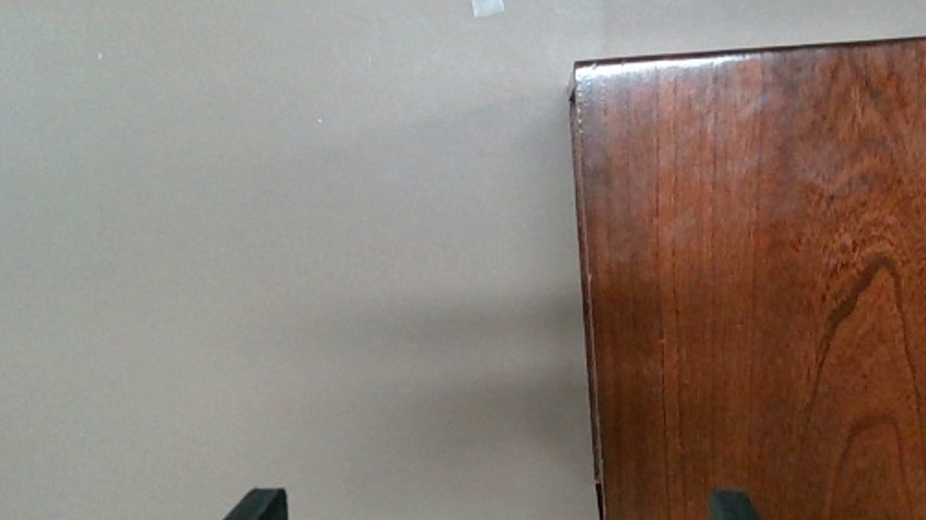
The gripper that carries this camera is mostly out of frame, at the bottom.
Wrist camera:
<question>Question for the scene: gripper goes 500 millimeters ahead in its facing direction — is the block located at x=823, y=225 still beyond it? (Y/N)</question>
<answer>N</answer>
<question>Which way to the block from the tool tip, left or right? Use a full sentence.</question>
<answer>Aligning the TCP with the block requires a shift to the right.</answer>
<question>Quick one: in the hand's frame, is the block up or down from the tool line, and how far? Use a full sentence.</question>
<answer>For the arm to point straight at the block, its up/down shift in the gripper's own frame is 50 millimeters up.</answer>
